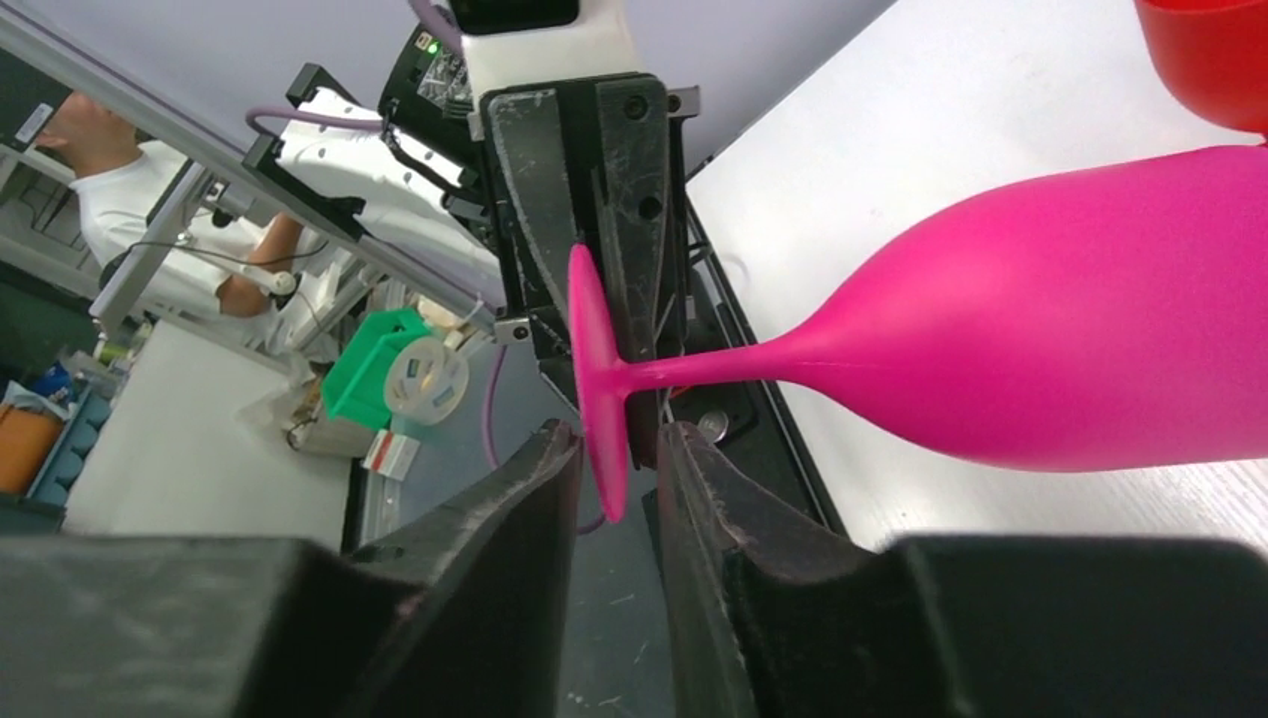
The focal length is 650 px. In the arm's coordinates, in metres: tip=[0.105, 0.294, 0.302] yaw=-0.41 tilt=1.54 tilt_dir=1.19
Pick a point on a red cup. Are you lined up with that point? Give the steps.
Red cup: at (1204, 33)
Where the gripper would land if lowered straight down: (1014, 659)
Offset right in the picture ≈ 0.175 m
Offset up in the picture ≈ 0.175 m
Picture right, in the arm's axes = (cos(yaw), sin(yaw)) = (cos(-0.41), sin(-0.41)) = (0.917, -0.399)
Picture up, in the arm's axes = (-sin(yaw), cos(yaw)) = (0.399, 0.917)
Move = offset right * picture right + offset up * picture up = 0.175 * (0.917, -0.399) + 0.175 * (0.399, 0.917) = (0.230, 0.091) m
Goal = tip + move = (0.105, 0.294) + (0.230, 0.091) = (0.335, 0.385) m
Distance to move = sqrt(0.230^2 + 0.091^2) = 0.247 m
Lined up (within 0.02 m)? 0.247 >= 0.02, so no
